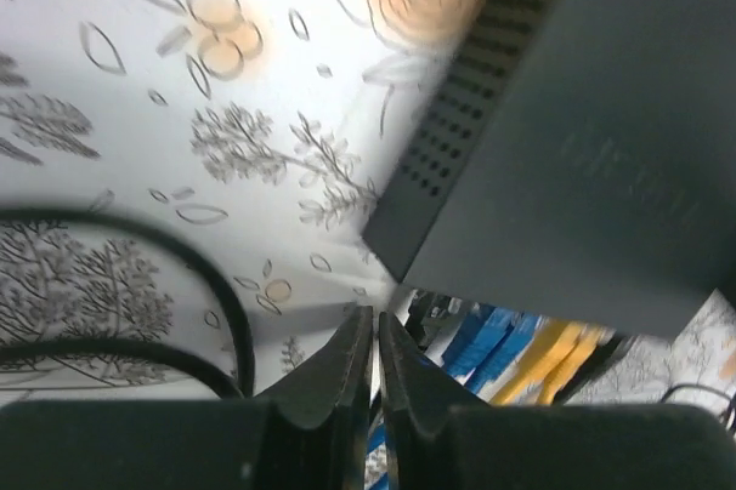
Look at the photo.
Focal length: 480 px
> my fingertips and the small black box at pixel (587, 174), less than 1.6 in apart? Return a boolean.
false
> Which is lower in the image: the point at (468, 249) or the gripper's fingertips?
the gripper's fingertips
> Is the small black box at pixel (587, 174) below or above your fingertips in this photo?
above
